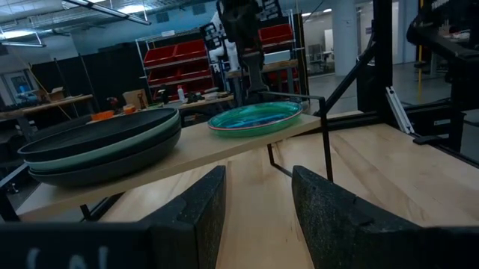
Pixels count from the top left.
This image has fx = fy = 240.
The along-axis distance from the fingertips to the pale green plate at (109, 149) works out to 0.137 m.
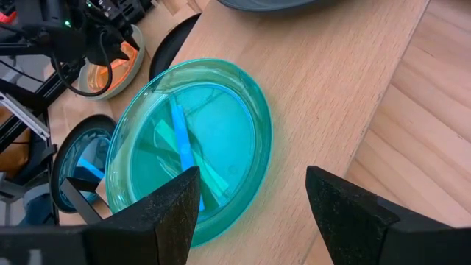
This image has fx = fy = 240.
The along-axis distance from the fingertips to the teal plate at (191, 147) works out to 0.092 m.
